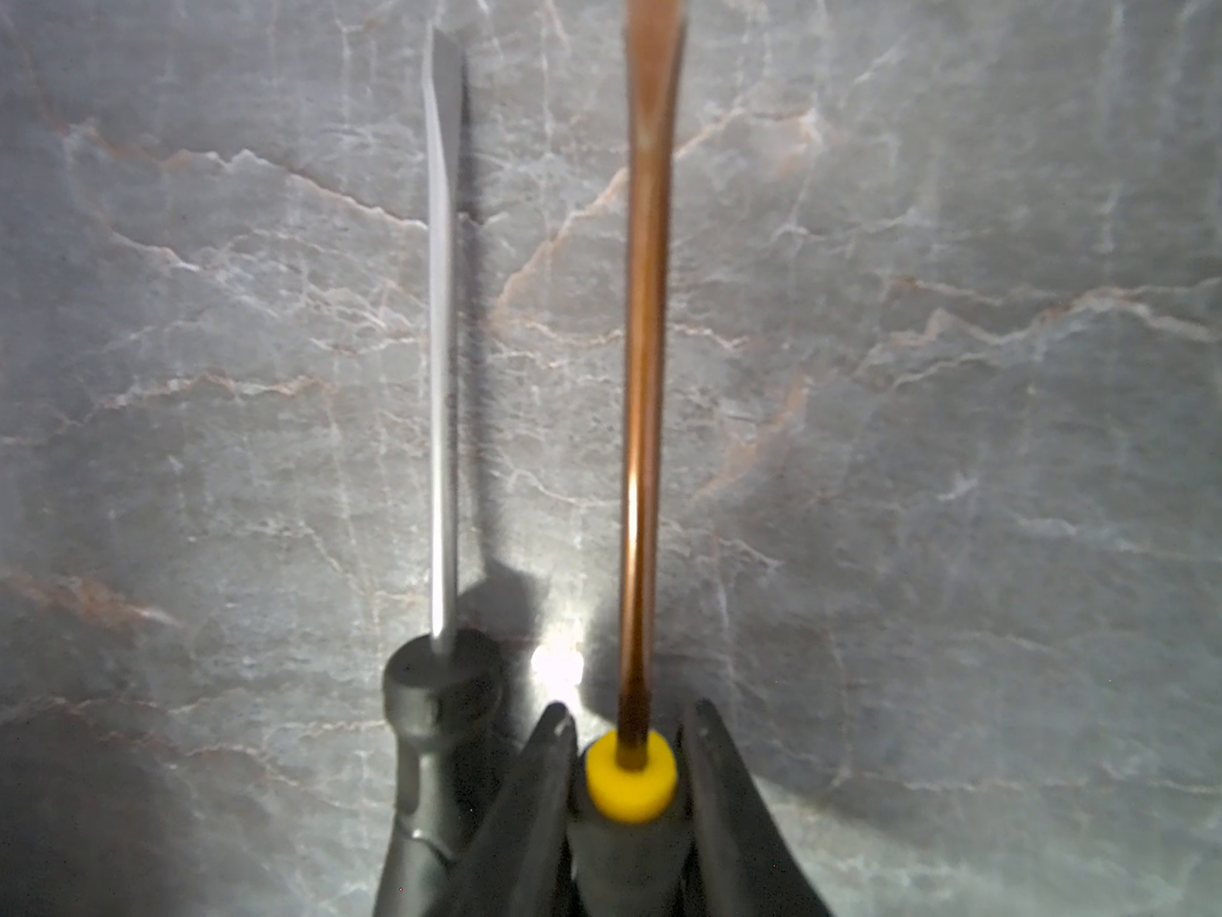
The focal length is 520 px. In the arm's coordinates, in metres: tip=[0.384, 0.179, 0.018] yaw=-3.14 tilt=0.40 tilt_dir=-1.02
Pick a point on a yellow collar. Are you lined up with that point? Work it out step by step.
Yellow collar: pixel (631, 789)
Spot straight below the gripper: (624, 739)
Error right in the image ≈ 0.005 m
Error up in the image ≈ 0.006 m (as if seen from straight overhead; perspective puts the point's pixel below the landing spot)
Image right, in the arm's axes = (cos(yaw), sin(yaw)) = (cos(-3.14), sin(-3.14)) = (-1.000, -0.002)
Image up, in the arm's axes = (-sin(yaw), cos(yaw)) = (0.002, -1.000)
Move = error right × image right + error up × image up = 0.005 × (-1.000, -0.002) + 0.006 × (0.002, -1.000) = (-0.005, -0.006) m
New position = tip + move = (0.384, 0.179) + (-0.005, -0.006) = (0.379, 0.173) m
Length of the move = √((-0.005)² + (-0.006)²) = 0.008 m
Lined up (within 0.02 m)? 0.008 < 0.02, so yes
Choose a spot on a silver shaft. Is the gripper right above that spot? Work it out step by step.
Silver shaft: pixel (443, 351)
Spot straight below the gripper: (624, 739)
Error right in the image ≈ -0.035 m
Error up in the image ≈ 0.066 m
Image right, in the arm's axes = (cos(yaw), sin(yaw)) = (cos(-3.14), sin(-3.14)) = (-1.000, -0.002)
Image up, in the arm's axes = (-sin(yaw), cos(yaw)) = (0.002, -1.000)
Move = error right × image right + error up × image up = -0.035 × (-1.000, -0.002) + 0.066 × (0.002, -1.000) = (0.035, -0.066) m
New position = tip + move = (0.384, 0.179) + (0.035, -0.066) = (0.419, 0.113) m
Length of the move = √(0.035² + (-0.066)²) = 0.075 m
Lined up (within 0.02 m)? 0.075 ≥ 0.02, so no
